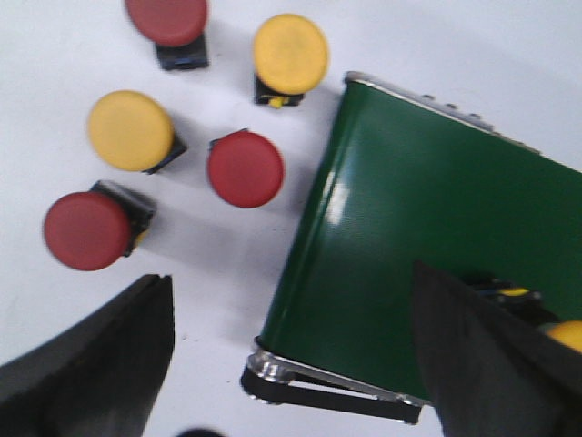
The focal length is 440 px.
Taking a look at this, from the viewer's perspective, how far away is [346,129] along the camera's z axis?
232mm

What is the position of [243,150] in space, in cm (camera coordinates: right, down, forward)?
(-2.4, -2.3, 21.7)

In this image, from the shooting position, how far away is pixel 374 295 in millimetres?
239

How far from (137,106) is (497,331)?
180mm

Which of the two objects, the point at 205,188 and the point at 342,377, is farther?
the point at 205,188

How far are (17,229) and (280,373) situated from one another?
0.603ft

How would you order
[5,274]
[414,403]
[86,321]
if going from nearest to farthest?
1. [86,321]
2. [414,403]
3. [5,274]

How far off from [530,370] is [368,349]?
180 mm

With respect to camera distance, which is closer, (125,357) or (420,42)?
(125,357)

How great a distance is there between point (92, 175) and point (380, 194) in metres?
0.178

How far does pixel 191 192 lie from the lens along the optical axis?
28.9 cm

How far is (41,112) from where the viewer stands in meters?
0.274

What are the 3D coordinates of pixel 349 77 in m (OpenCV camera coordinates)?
(0.030, -0.063, 0.234)

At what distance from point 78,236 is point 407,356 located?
0.593 ft

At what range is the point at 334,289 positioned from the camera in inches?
9.28

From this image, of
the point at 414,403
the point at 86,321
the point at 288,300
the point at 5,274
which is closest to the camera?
the point at 86,321

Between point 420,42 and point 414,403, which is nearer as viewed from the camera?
point 414,403

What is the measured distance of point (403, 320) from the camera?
243 mm

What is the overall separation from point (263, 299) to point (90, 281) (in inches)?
4.38

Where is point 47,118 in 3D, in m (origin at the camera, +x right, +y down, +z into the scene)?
(-0.149, -0.048, 0.275)

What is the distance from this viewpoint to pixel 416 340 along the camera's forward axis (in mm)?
117

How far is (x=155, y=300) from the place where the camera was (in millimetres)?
105

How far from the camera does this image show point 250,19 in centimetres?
28.5
